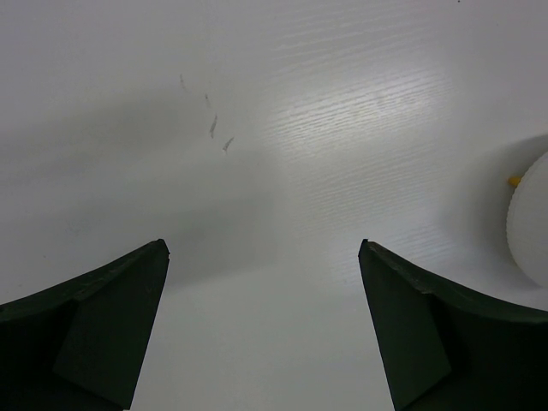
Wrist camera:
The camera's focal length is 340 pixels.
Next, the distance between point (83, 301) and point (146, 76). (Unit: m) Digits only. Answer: 0.207
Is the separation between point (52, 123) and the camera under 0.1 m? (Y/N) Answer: N
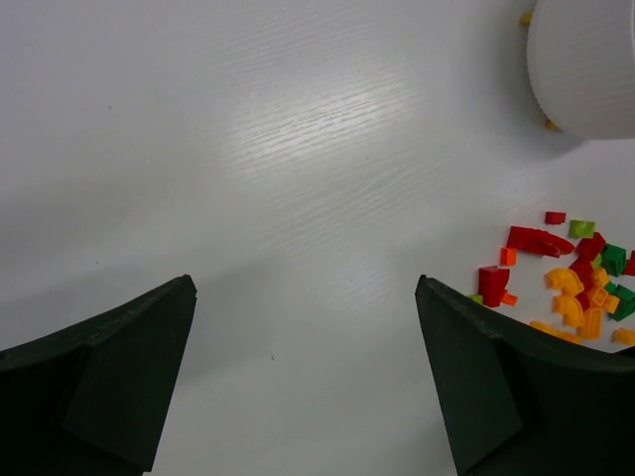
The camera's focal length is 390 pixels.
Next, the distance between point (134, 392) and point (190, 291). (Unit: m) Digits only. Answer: 0.051
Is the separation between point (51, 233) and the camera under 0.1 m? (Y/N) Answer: N
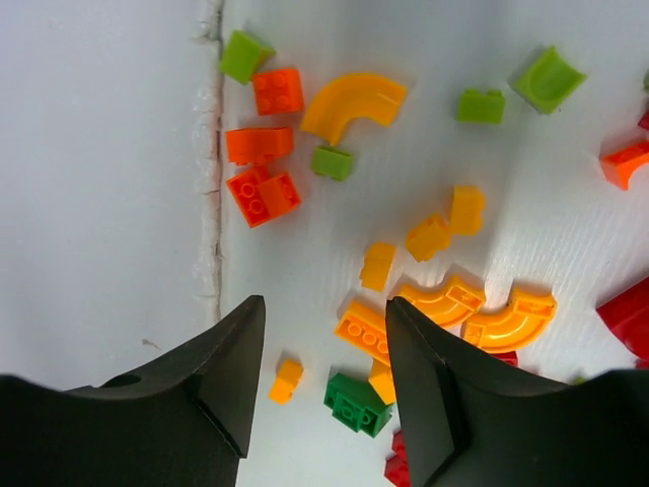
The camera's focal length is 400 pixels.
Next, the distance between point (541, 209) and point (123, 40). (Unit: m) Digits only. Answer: 0.186
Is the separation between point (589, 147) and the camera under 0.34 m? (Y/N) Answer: Y
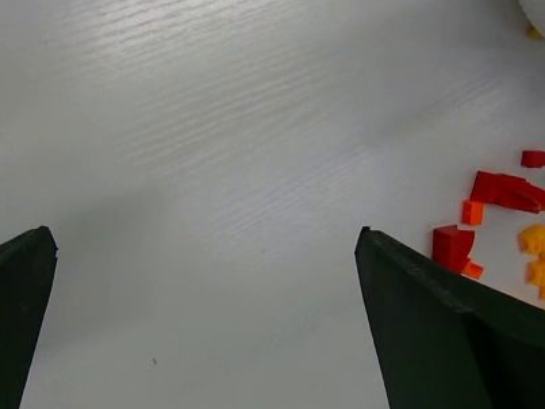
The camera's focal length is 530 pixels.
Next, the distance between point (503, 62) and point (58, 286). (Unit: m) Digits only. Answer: 0.292
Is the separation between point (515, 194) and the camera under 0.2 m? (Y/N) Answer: N
